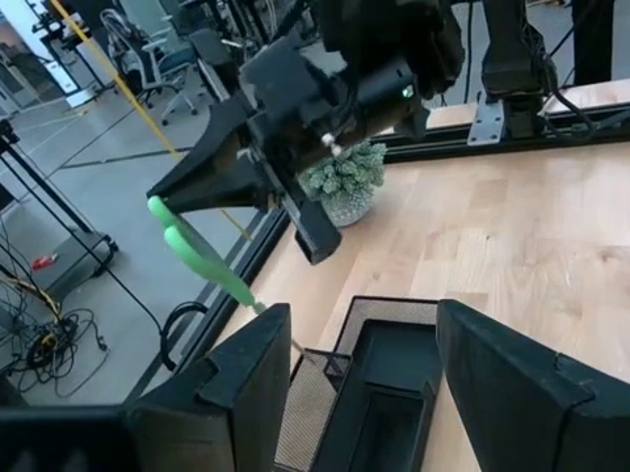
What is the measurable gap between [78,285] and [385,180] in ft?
8.507

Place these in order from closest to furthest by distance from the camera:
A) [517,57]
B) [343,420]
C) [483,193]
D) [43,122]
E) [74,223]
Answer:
[343,420]
[517,57]
[483,193]
[74,223]
[43,122]

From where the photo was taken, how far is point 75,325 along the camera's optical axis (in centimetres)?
238.9

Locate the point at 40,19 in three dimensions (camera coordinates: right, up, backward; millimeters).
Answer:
(-3521, 2781, -5487)

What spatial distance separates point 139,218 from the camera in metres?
3.143

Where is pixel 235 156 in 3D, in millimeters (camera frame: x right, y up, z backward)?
(-57, 57, -310)

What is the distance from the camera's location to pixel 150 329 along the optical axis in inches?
83.30

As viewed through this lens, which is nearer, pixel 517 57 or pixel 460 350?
pixel 460 350

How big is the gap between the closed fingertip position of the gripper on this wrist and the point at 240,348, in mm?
41

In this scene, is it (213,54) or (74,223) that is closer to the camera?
(213,54)

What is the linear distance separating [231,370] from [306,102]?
0.199m

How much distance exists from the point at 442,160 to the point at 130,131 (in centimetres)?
499.9

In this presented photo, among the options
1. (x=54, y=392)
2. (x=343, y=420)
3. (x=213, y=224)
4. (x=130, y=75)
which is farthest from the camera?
(x=130, y=75)

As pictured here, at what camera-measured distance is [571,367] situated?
0.067 metres

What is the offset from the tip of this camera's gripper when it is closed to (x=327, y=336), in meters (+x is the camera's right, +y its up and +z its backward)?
(0.003, -0.105, -0.421)

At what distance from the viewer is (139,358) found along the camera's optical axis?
1.982 m

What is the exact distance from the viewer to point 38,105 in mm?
5808

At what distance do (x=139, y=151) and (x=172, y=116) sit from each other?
2.262 feet

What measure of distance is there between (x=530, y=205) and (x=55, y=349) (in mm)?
2477

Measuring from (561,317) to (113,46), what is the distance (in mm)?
5446

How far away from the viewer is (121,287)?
2.513m

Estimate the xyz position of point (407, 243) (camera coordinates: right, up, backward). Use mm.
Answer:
(131, -10, -601)

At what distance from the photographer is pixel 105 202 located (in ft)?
11.900

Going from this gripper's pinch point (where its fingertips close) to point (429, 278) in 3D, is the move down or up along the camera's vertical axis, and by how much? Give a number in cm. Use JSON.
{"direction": "down", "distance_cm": 3.4}

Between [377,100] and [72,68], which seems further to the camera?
[72,68]

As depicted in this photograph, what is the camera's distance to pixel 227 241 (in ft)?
8.147

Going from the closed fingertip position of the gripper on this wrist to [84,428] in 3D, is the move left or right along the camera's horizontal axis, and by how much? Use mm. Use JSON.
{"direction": "left", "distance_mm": 31}
